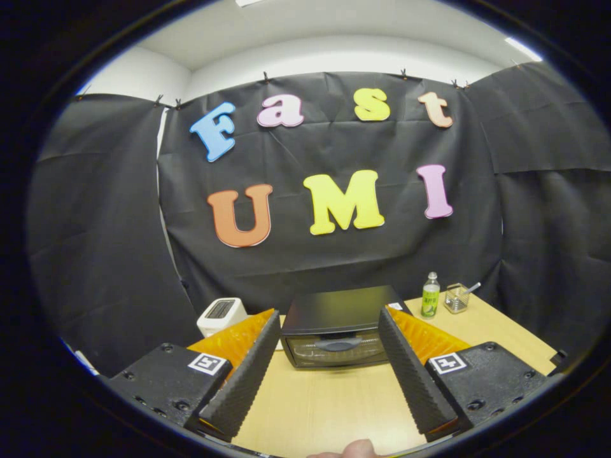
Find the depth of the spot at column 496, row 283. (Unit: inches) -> Approximately 32.1 inches
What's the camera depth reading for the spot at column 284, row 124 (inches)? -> Approximately 35.3 inches
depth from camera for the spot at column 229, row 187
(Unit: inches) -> Approximately 37.0 inches
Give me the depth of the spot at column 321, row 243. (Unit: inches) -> Approximately 37.2 inches
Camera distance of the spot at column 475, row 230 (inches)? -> Approximately 34.0 inches
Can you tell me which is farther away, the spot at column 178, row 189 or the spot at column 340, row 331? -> The spot at column 178, row 189
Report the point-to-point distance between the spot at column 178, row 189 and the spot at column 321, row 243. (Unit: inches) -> Approximately 32.2 inches
